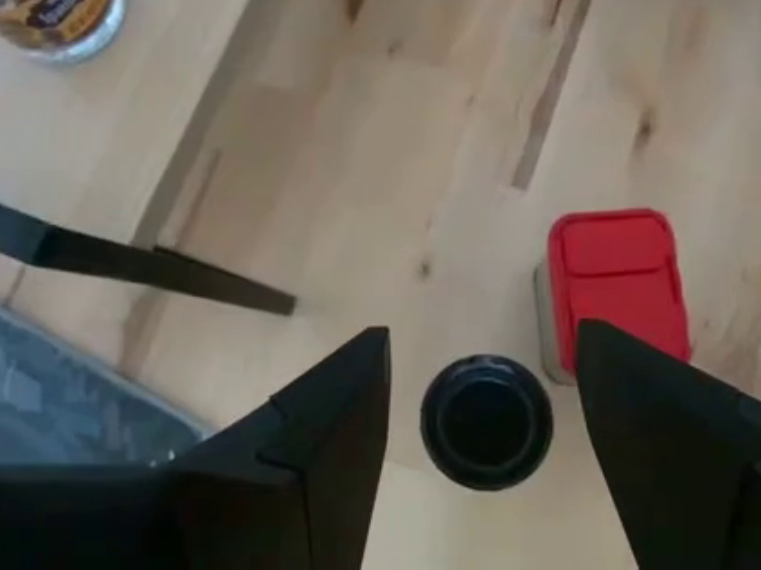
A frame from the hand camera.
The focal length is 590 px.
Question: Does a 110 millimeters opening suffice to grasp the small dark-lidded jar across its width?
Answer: Yes

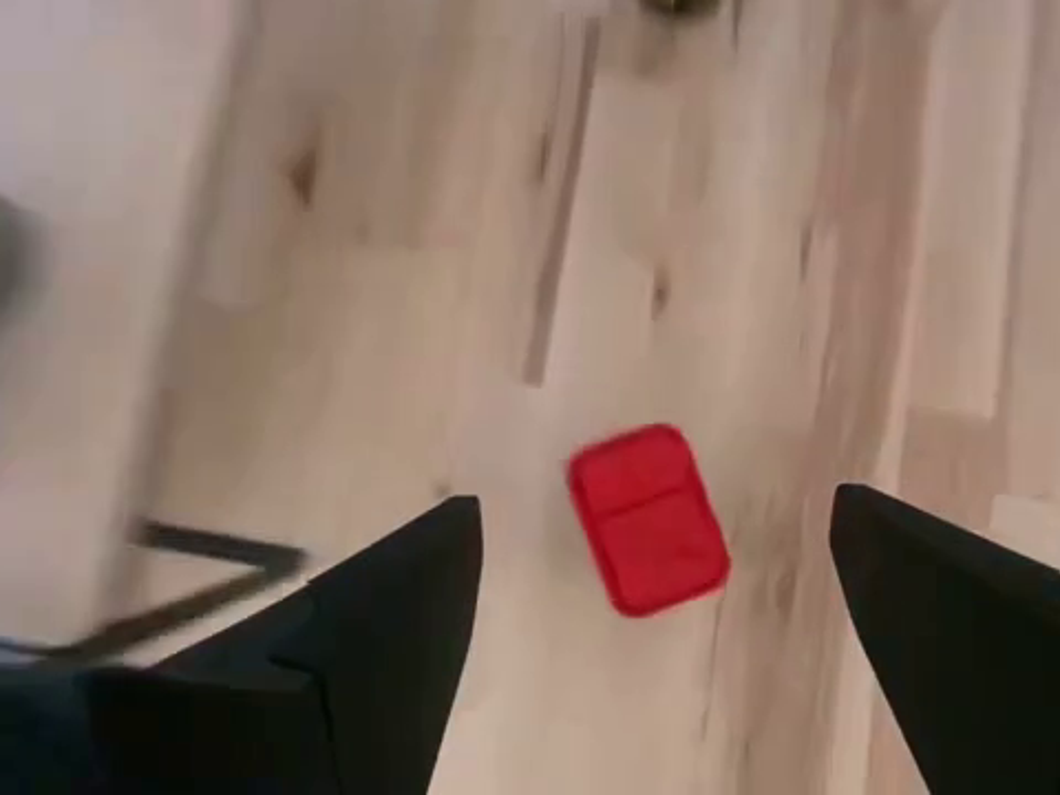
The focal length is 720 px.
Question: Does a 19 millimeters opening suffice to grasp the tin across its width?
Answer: No

